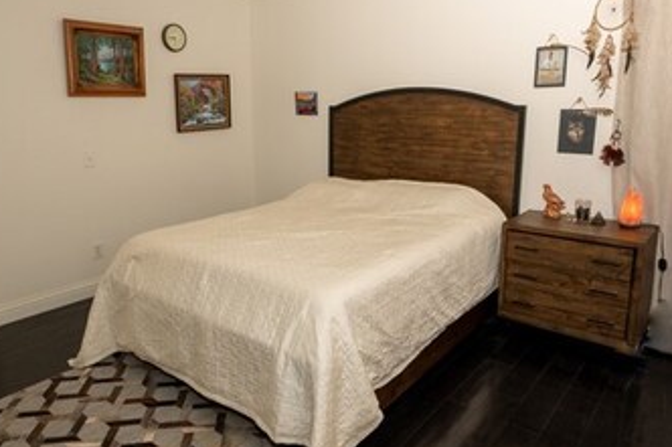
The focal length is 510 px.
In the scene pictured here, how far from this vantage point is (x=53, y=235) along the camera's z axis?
11.6ft

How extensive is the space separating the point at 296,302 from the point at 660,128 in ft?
7.58

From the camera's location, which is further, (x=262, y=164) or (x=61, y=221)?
(x=262, y=164)

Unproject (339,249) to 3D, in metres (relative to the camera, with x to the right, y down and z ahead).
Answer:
(0.00, 0.12, 2.52)

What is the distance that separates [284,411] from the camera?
6.62 ft

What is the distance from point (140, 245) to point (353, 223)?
48.1 inches

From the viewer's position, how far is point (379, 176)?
13.4ft

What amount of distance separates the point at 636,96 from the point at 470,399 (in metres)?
1.93

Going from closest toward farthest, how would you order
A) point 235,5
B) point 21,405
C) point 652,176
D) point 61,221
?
point 21,405, point 652,176, point 61,221, point 235,5

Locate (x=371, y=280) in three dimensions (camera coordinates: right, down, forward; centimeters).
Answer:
(13, 23, 219)

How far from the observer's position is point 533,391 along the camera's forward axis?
2732 mm

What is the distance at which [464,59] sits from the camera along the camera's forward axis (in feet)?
11.8

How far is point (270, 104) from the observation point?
4.74 metres

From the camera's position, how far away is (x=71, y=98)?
11.3 ft

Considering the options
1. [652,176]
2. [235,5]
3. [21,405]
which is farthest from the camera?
[235,5]

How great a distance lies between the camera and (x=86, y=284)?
3.79 m

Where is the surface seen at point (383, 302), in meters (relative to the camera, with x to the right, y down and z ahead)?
(0.19, 0.33, 2.23)

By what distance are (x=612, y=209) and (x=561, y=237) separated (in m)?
0.53

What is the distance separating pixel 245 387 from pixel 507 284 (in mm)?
1732

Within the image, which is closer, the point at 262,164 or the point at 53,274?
the point at 53,274

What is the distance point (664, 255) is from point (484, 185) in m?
1.09

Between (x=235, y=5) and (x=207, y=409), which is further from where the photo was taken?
(x=235, y=5)

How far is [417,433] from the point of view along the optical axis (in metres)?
2.37
